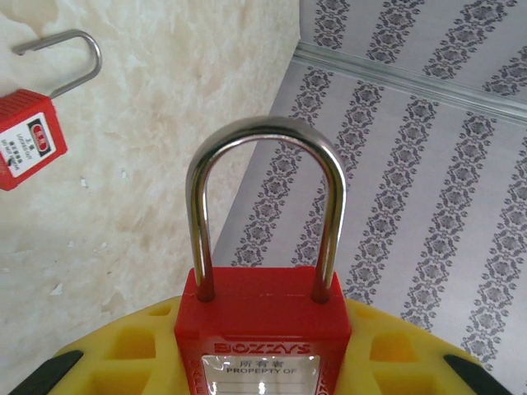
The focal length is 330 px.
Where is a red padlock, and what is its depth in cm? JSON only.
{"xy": [258, 331], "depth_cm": 7.0}
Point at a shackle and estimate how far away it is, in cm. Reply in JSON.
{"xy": [260, 127], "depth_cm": 6.1}
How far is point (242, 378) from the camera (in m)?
0.077
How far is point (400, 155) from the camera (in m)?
0.775
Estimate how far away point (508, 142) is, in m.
0.744
